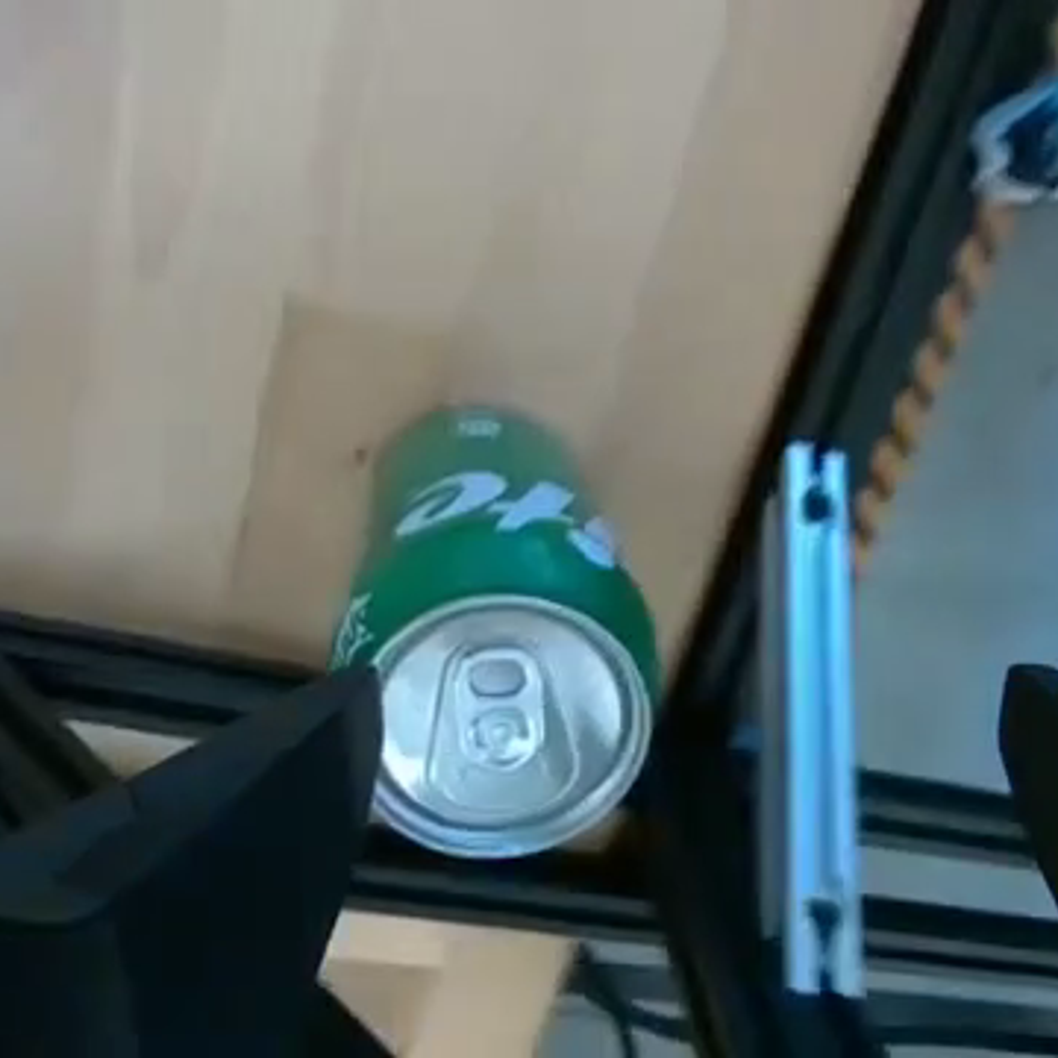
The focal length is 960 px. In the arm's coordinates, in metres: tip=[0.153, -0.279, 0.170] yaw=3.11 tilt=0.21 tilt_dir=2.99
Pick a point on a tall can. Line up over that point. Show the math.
Tall can: at (498, 615)
Spot straight below the gripper: (500, 382)
Offset right in the image ≈ -0.014 m
Offset up in the image ≈ -0.020 m
Image right, in the arm's axes = (cos(yaw), sin(yaw)) = (cos(3.11), sin(3.11)) = (-1.000, 0.032)
Image up, in the arm's axes = (-sin(yaw), cos(yaw)) = (-0.032, -1.000)
Move = offset right × image right + offset up × image up = -0.014 × (-1.000, 0.032) + (-0.020) × (-0.032, -1.000) = (0.015, 0.020) m
Target = tip + move = (0.153, -0.279) + (0.015, 0.020) = (0.168, -0.259) m
Length of the move = √(0.015² + 0.020²) = 0.025 m
Already lined up (within 0.02 m)? 0.025 ≥ 0.02, so no
